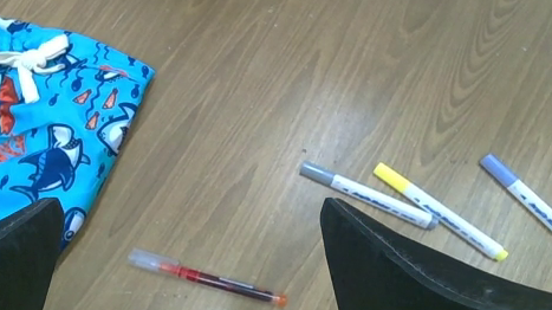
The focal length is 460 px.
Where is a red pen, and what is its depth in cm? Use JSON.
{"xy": [142, 258], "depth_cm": 41.3}
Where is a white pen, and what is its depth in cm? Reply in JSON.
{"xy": [318, 174], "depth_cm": 41.5}
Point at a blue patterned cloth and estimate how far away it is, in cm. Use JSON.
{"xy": [2, 115], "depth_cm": 45.2}
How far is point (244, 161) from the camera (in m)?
0.438
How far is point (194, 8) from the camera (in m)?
0.505
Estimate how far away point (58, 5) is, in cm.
53.5
